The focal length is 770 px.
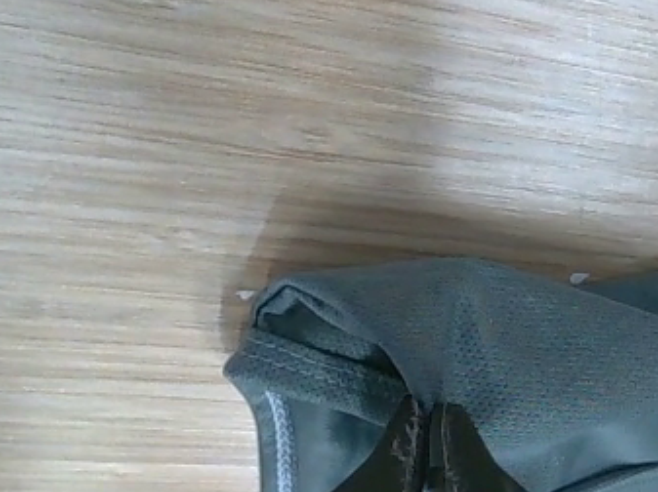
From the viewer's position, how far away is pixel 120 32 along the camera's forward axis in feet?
0.507

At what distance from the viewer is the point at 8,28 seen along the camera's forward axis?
15.4 cm

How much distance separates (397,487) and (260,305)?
0.090m

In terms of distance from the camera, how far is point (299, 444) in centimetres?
20.2

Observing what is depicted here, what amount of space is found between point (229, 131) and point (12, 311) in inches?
2.61

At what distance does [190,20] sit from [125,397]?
9.5 cm

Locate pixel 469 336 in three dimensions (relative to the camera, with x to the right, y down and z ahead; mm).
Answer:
(30, 20, 163)

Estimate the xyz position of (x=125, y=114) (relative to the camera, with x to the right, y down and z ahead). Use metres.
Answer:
(-0.039, -0.026, 0.163)

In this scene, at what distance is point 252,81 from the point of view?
160 mm

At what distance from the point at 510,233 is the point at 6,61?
0.359 feet

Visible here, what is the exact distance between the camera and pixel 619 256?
0.607 ft

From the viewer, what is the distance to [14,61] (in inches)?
6.17

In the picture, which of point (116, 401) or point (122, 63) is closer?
point (122, 63)

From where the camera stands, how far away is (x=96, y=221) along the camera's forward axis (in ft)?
0.571

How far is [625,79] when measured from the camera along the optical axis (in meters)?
0.162

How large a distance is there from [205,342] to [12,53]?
7.4 centimetres

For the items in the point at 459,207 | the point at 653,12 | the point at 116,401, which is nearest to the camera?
the point at 653,12

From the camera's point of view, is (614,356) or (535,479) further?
(535,479)

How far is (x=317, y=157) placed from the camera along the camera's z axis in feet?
0.553

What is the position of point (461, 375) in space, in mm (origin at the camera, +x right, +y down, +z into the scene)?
(28, 28, 161)

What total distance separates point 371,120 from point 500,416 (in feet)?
0.229

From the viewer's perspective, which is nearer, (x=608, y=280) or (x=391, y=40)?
(x=391, y=40)

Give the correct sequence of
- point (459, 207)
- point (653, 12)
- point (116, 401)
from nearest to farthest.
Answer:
point (653, 12) → point (459, 207) → point (116, 401)
